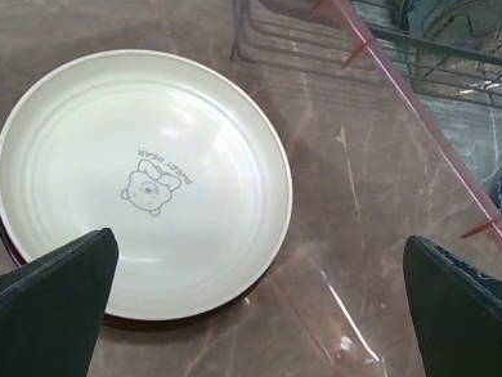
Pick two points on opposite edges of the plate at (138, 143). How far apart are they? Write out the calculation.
True span ≈ 19.6 cm
Edges: (20, 100), (269, 263)
Span in the image = √((269 - 20)² + (263 - 100)²) = 298 px
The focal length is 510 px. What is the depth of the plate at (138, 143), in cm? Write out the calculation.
Distance = focal length × true span / span in the image = 510 × 19.6 / 298 = 33.5 cm
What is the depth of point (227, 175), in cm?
38.2
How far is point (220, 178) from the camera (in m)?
0.381
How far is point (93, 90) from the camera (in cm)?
36.1
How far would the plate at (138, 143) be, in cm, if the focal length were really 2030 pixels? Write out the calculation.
Distance = focal length × true span / span in the image = 2030 × 19.6 / 298 = 133.5 cm
